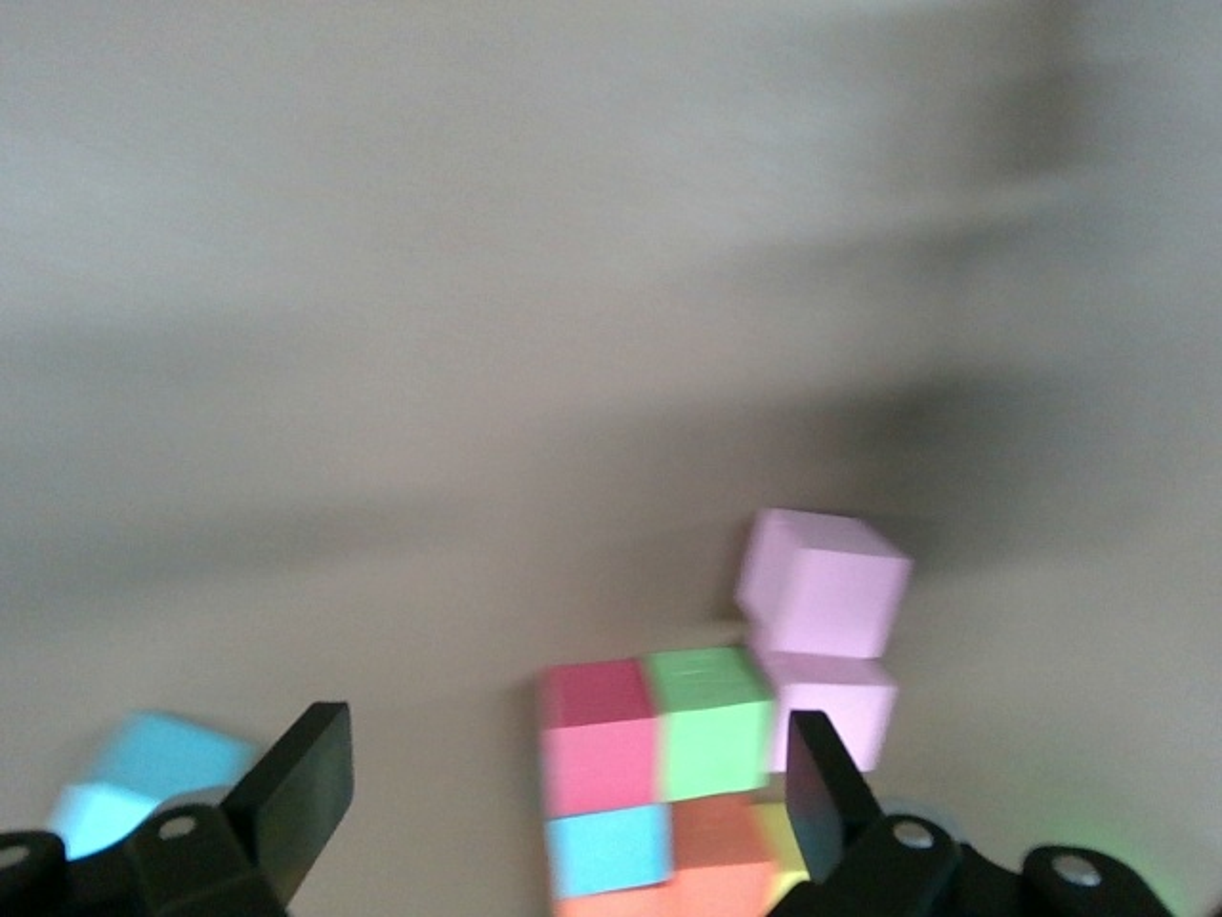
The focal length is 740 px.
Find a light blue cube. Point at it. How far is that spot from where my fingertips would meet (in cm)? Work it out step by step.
Where the fingertips would meet: pixel (570, 746), depth: about 16.4 cm
Light blue cube: pixel (159, 759), depth: about 39.2 cm
Ahead = object depth - fingertip depth = 39.2 - 16.4 = 22.8 cm
Right of the fingertips: about -23.4 cm
Down from the fingertips: about 9.4 cm
Total distance = sqrt(ahead^2 + right^2 + down^2) = sqrt(22.8^2 + (-23.4)^2 + 9.4^2) = 34.0 cm
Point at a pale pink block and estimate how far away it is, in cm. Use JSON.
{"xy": [850, 688], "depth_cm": 39.9}
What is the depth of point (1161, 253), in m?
0.42
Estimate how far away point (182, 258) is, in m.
0.35
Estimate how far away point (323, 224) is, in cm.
35.2
